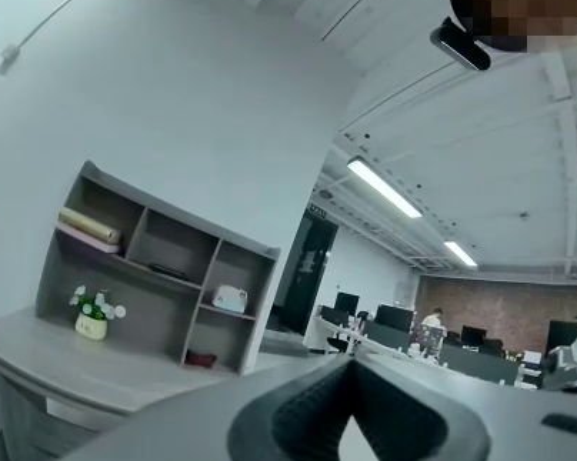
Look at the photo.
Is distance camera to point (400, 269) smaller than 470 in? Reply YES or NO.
YES.
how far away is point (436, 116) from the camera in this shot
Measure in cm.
Close to 151.1 cm.
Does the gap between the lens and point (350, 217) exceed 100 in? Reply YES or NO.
YES.
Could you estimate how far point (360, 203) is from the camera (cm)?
About 340.6 cm.
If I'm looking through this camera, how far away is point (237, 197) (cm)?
104.8 cm from the camera.
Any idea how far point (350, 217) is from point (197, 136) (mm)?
I'd say 3743 mm.
